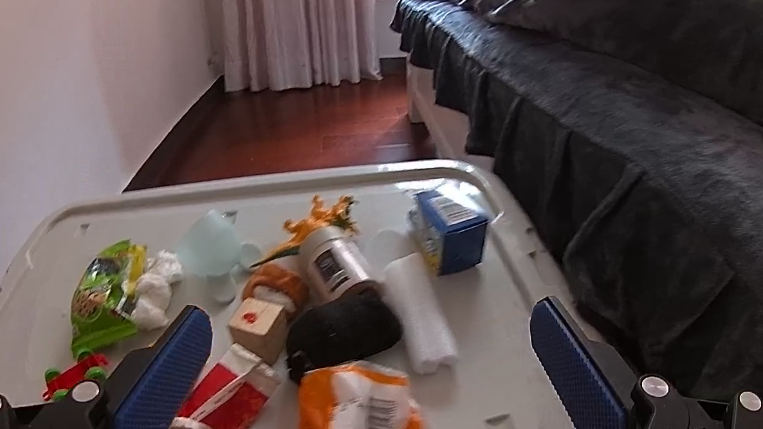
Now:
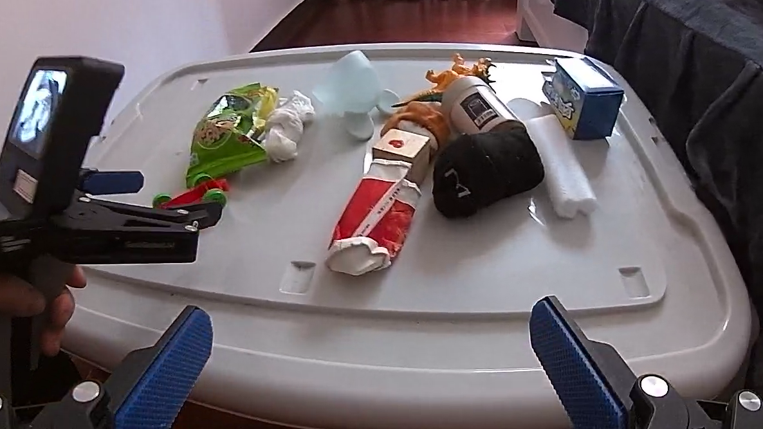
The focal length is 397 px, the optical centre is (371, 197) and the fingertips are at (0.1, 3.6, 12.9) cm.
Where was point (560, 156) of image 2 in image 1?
[419, 307]
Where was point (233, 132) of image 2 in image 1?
[104, 306]
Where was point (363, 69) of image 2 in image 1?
[220, 230]
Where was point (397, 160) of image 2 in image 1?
[249, 340]
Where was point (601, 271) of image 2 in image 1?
[466, 425]
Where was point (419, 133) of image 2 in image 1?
[274, 301]
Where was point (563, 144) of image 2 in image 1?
[426, 288]
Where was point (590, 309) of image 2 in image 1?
out of view
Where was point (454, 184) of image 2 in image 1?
[303, 362]
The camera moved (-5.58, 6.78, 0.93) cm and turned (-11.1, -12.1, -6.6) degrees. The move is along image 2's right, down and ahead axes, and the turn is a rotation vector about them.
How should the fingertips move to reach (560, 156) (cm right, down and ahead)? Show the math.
In image 1: (419, 307)
Lens distortion: too large to triangulate
Depth ≈ 29.0 cm
Right of the camera ≈ 15.0 cm
Down from the camera ≈ -3.3 cm
Offset = (right, down, depth) - fingertips = (15.0, -3.3, 29.0) - (0.1, 3.6, 12.9) = (14.9, -6.9, 16.1) cm
Would closing now pinch that exact spot? no
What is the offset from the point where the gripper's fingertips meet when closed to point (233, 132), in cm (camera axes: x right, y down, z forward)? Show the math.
In image 1: (104, 306)
Lens distortion: too large to triangulate
Depth ≈ 32.4 cm
Right of the camera ≈ -11.9 cm
Down from the camera ≈ -5.6 cm
Offset = (right, down, depth) - fingertips = (-11.9, -5.6, 32.4) - (0.1, 3.6, 12.9) = (-12.0, -9.2, 19.5) cm
Would closing now pinch that exact spot? no
